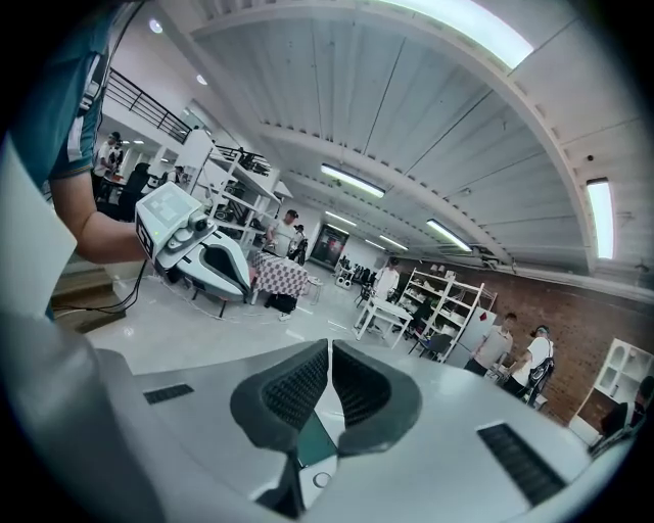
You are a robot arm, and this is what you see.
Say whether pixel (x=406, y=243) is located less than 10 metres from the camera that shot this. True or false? True
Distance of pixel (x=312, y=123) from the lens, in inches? 88.7 inches
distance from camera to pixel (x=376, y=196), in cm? 421.4 centimetres
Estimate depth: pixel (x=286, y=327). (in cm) 264.5 centimetres
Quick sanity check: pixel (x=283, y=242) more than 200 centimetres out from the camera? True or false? True
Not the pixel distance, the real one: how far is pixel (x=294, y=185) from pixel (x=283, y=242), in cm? 354.4 centimetres
